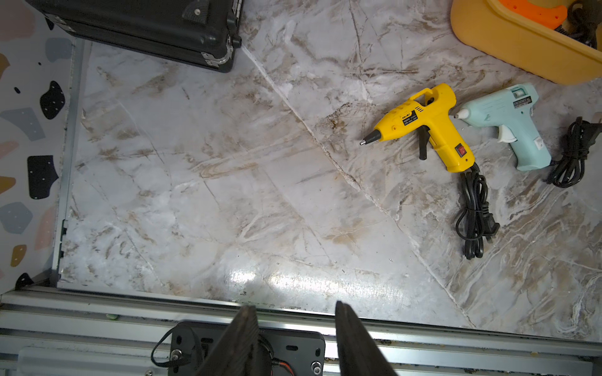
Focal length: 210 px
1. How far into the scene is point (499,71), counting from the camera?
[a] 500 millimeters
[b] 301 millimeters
[b] 301 millimeters
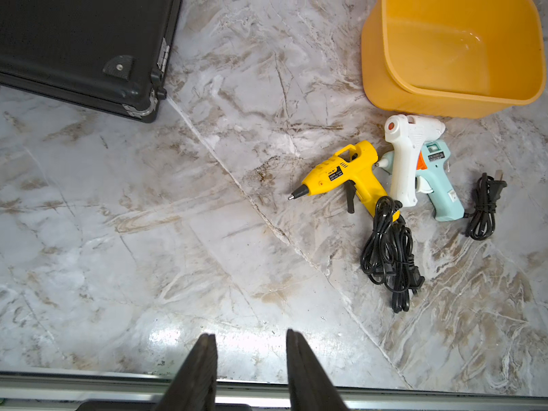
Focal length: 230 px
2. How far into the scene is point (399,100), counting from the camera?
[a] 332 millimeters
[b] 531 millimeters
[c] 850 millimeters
[a] 332 millimeters
